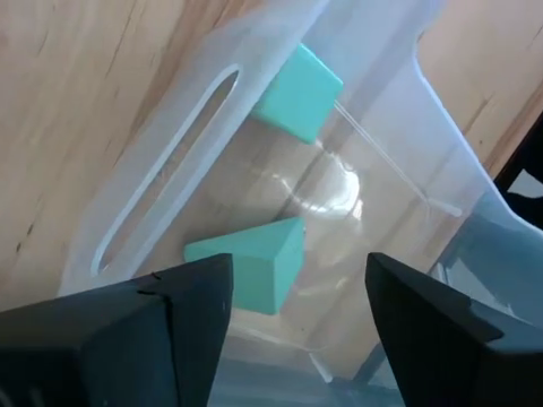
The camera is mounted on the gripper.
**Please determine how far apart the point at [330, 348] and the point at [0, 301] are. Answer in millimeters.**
Approximately 189 millimeters.

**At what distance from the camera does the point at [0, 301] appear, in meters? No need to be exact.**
Around 0.13 meters.

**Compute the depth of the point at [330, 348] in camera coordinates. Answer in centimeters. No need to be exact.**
It's about 24 centimeters away.

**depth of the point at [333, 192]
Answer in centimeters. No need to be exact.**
The camera is 19 centimeters from the point at [333, 192].

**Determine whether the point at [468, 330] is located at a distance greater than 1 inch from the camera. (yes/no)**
yes

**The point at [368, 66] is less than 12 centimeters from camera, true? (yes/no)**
no

